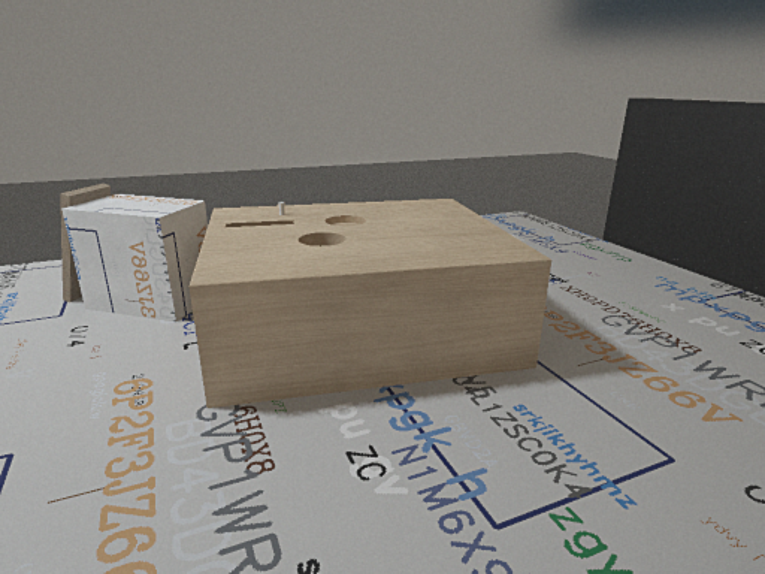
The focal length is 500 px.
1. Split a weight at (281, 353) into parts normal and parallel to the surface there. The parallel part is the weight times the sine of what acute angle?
Approximately 90 deg
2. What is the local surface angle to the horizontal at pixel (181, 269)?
Approximately 90 deg
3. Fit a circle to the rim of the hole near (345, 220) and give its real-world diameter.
Approximately 0.030 metres
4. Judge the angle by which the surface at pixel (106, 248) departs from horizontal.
Approximately 90 deg
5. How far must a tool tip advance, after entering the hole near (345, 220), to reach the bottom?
Approximately 0.005 metres
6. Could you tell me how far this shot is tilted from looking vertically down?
Approximately 68 deg
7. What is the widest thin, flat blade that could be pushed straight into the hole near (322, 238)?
Approximately 0.030 metres
